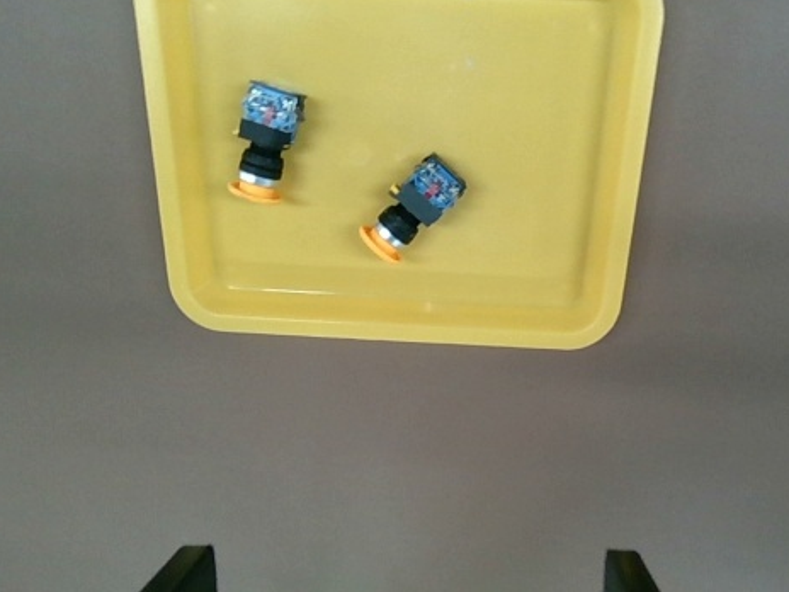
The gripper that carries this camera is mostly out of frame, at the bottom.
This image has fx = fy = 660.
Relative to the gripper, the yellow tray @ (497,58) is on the right.
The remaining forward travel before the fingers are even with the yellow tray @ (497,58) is 30.9 cm.
